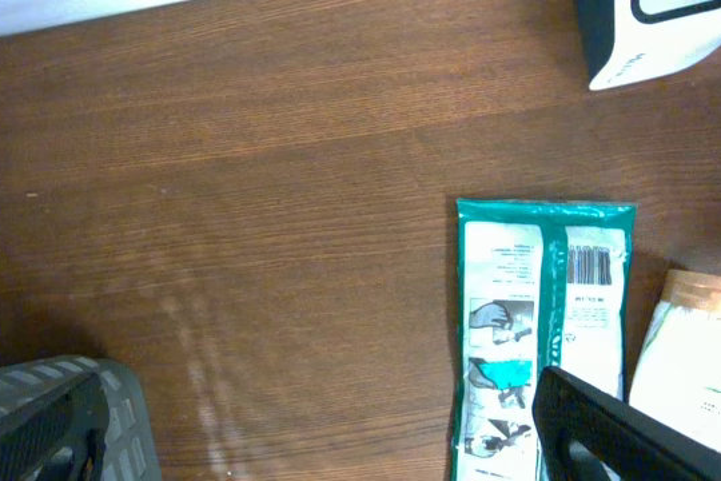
you're the gripper. is the green packet at (542, 251) less than 130 mm from your fingertips? Answer yes or no.

no

Forward distance along the gripper's axis, fingertips to the bottle at (685, 389)? Report lengths in mm.

The forward offset of the bottle at (685, 389) from the gripper's fingertips along the tool axis is 168 mm.

Which direction and how far sideways to align the fingertips with the bottle at (685, 389)? Report lengths in mm.

For the fingers to line up with the bottle at (685, 389), the hand should shift 270 mm to the right.

How far does the TCP still need to travel forward to reach the level of the barcode at (586, 258)? Report lengths in mm.

The gripper's remaining advance to be level with the barcode at (586, 258) is 233 mm.

